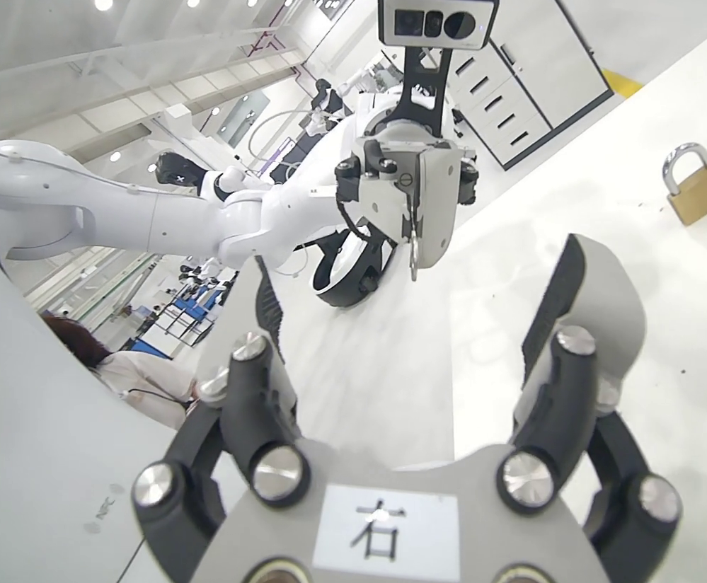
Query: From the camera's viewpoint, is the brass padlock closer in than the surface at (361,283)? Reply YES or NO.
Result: YES
